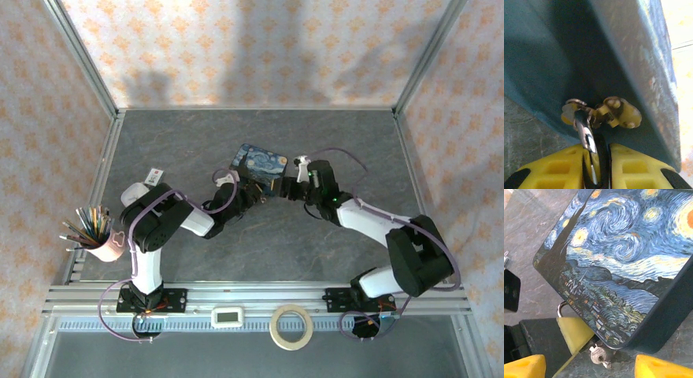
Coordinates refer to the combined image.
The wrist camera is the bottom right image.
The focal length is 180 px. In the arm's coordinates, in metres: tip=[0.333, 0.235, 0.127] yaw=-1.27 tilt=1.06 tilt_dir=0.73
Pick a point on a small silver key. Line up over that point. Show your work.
Small silver key: pixel (599, 356)
Going straight down, the gripper lands at: (623, 368)
Error right in the image ≈ -0.047 m
Error up in the image ≈ 0.015 m
Image right, in the arm's axes = (cos(yaw), sin(yaw)) = (cos(-1.27), sin(-1.27)) = (0.296, -0.955)
Image up, in the arm's axes = (-sin(yaw), cos(yaw)) = (0.955, 0.296)
Move = error right * image right + error up * image up = -0.047 * (0.296, -0.955) + 0.015 * (0.955, 0.296) = (0.000, 0.049) m
Target = tip + move = (0.333, 0.235) + (0.000, 0.049) = (0.333, 0.284) m
Length of the move = sqrt(0.000^2 + 0.049^2) = 0.049 m
Lined up already (within 0.02 m)? 0.049 >= 0.02, so no
